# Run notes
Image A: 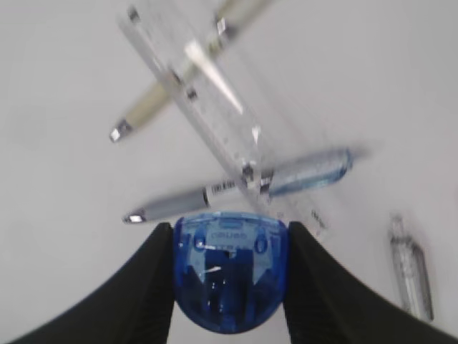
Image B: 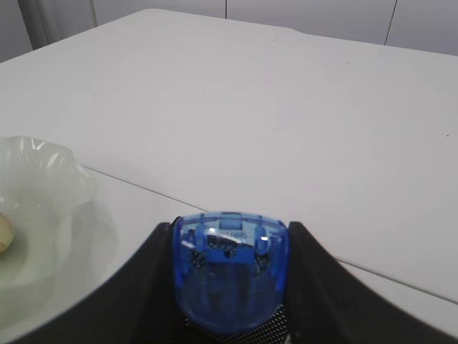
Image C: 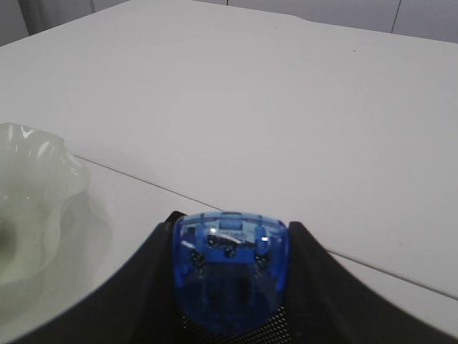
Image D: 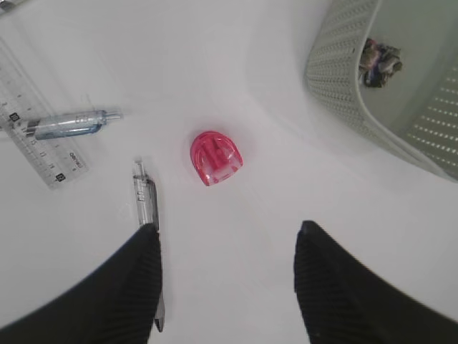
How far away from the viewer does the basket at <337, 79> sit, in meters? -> About 0.229 m
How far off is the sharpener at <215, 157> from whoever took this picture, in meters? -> About 0.277 m
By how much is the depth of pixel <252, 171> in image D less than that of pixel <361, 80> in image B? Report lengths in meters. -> 0.288 m
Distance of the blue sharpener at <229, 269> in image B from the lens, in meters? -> About 0.107 m
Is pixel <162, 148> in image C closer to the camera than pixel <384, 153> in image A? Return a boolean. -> False
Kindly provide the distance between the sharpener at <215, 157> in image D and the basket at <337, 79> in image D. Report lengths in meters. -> About 0.107 m
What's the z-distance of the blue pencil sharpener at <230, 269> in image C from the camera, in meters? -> About 0.104 m
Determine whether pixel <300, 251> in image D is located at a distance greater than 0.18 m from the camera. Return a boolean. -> False
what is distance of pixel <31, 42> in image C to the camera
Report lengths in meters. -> About 0.647 m
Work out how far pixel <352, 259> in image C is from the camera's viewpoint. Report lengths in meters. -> About 0.277 m
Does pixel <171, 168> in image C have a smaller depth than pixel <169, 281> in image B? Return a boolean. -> False
